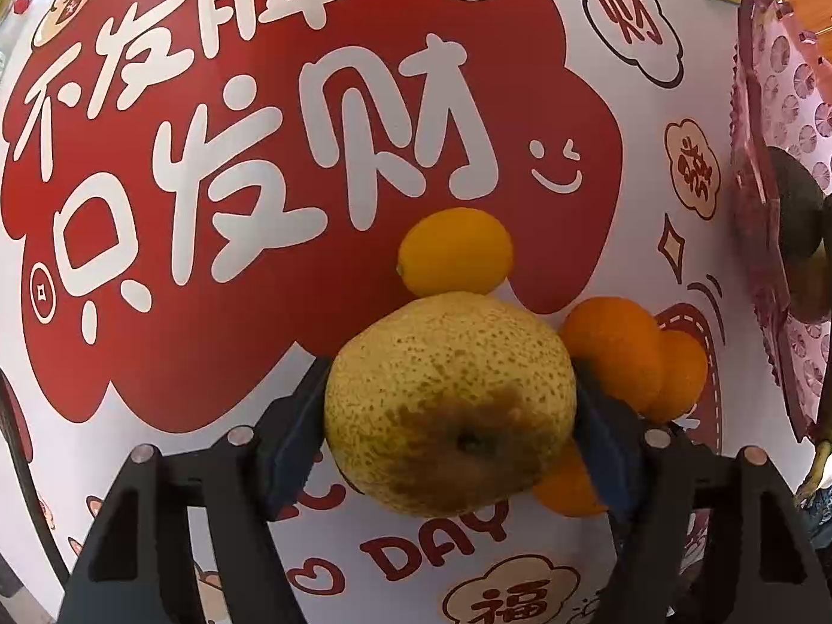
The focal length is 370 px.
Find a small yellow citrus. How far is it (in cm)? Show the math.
Pixel: (456, 253)
Opposite edges: (397, 254), (513, 249)
Apparent size = √((513 - 397)² + (254 - 249)²) = 116 px
True size ≈ 3.6 cm
Distance from the camera = focal length · true size / apparent size = 370 · 3.6 / 116 = 11.5 cm
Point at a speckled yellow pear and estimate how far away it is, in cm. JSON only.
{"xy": [450, 402], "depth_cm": 7.4}
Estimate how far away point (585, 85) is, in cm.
14.8
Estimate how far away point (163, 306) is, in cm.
11.3
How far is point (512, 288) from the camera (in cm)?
14.0
